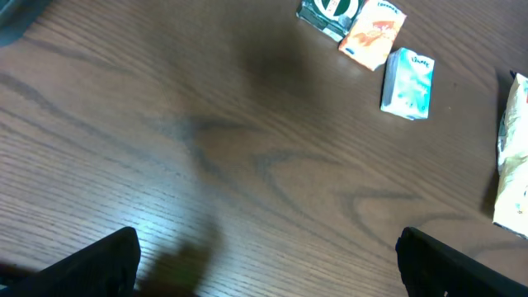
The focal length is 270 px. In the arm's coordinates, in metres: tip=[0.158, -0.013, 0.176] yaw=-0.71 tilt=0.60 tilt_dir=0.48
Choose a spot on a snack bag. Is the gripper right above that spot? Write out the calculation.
Snack bag: pixel (367, 42)
Where the gripper would land: (219, 198)
Offset right in the image ≈ 0.158 m
Offset up in the image ≈ 0.174 m
Image right, in the arm's axes = (cos(yaw), sin(yaw)) = (cos(-0.71), sin(-0.71)) = (0.758, -0.652)
Image up, in the arm's axes = (-sin(yaw), cos(yaw)) = (0.652, 0.758)
Move = offset right × image right + offset up × image up = 0.158 × (0.758, -0.652) + 0.174 × (0.652, 0.758) = (0.233, 0.029) m
Target = tip + move = (0.158, -0.013) + (0.233, 0.029) = (0.391, 0.016) m
Distance to move = √(0.233² + 0.029²) = 0.235 m
Lined up (within 0.02 m)? 0.235 ≥ 0.02, so no
